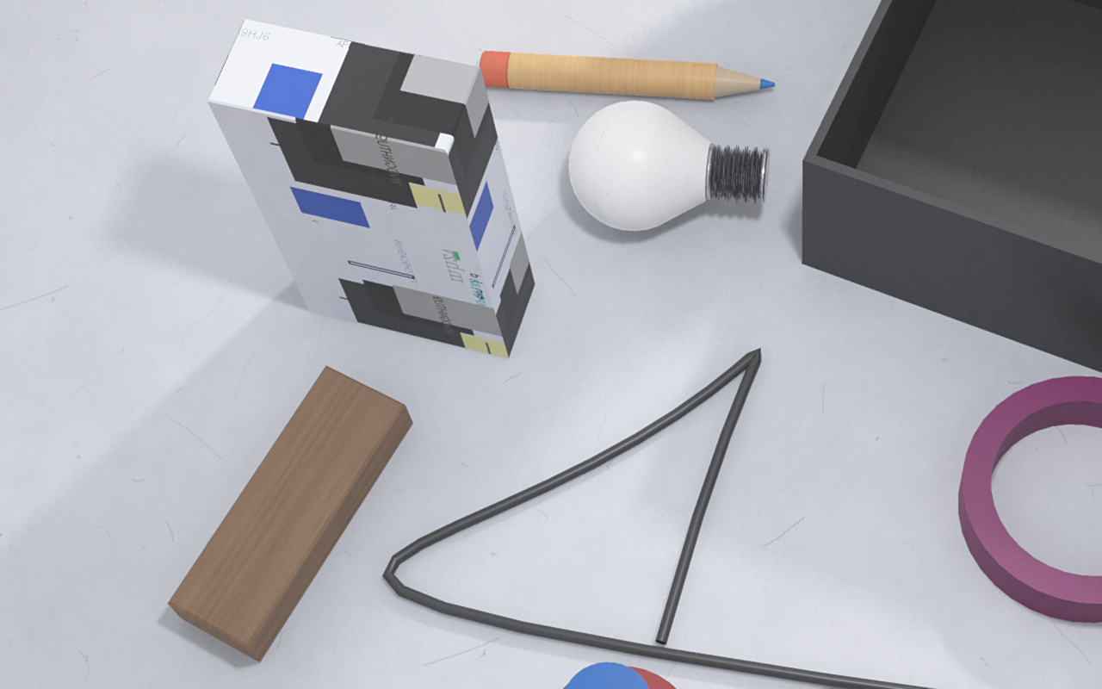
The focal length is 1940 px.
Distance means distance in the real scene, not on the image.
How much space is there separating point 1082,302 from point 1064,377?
1.41 inches

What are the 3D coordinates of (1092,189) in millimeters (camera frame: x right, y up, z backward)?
(242, 69, -865)

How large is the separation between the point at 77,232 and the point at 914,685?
1.445 feet

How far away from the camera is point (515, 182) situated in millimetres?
904

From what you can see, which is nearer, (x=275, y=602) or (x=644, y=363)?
(x=275, y=602)

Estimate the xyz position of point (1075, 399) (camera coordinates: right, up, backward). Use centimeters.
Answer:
(21.7, -2.3, -79.9)

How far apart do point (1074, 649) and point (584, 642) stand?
19.8 cm

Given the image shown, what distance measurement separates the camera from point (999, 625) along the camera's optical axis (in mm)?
785

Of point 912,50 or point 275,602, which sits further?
point 912,50

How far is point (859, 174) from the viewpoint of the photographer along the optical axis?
30.86 inches

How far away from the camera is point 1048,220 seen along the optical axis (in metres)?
0.86

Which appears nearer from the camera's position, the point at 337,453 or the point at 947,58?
the point at 337,453

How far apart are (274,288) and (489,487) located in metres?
0.14

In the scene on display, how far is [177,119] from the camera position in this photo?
942mm

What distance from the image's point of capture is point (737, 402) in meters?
0.84

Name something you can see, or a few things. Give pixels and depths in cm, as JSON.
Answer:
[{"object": "block", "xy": [291, 513], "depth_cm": 81.8}]

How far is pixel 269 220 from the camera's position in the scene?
811mm

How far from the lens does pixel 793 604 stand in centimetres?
79.9
